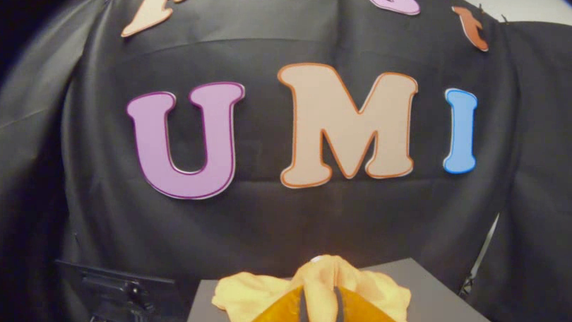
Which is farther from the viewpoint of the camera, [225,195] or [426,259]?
[426,259]

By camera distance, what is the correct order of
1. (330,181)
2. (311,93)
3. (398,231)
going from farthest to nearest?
(398,231)
(330,181)
(311,93)

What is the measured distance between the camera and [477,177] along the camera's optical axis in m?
0.556

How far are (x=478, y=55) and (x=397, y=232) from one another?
2.457 ft

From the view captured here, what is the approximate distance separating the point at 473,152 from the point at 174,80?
847 mm

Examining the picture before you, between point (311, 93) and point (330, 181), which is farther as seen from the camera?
point (330, 181)

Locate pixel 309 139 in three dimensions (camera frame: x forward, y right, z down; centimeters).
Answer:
(46.7, 4.7, -5.1)

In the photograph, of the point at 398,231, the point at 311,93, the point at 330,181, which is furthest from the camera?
the point at 398,231

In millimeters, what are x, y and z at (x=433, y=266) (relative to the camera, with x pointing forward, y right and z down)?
(599, 504, 410)

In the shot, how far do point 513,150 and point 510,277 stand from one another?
66.3 centimetres

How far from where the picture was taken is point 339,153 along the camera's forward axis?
47.8cm

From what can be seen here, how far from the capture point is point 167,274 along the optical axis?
0.541m

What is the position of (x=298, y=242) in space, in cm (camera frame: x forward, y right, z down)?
(54.0, 2.6, 23.0)

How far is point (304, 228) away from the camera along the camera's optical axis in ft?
1.745

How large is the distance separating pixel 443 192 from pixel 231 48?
699 millimetres

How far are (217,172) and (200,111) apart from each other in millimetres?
159

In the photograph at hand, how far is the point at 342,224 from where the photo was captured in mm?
534

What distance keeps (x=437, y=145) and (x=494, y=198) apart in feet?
1.397

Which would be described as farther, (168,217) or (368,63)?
(168,217)

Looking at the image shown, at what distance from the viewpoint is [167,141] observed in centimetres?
48.7

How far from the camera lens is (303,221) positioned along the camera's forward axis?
1.734 feet

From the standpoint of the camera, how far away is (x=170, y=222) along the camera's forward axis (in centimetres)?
52.8

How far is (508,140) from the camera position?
0.548 meters
